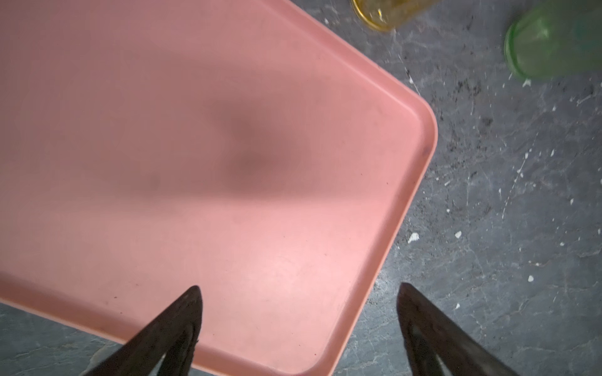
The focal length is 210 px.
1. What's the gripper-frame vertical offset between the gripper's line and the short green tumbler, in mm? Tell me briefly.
Should be 110mm up.
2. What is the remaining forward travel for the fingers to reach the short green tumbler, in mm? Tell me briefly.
Approx. 147mm.
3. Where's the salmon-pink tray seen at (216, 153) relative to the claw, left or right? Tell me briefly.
Left, judging by the image.
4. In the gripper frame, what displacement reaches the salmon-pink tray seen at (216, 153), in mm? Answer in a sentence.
Shift 67mm left, 28mm up and 102mm forward.
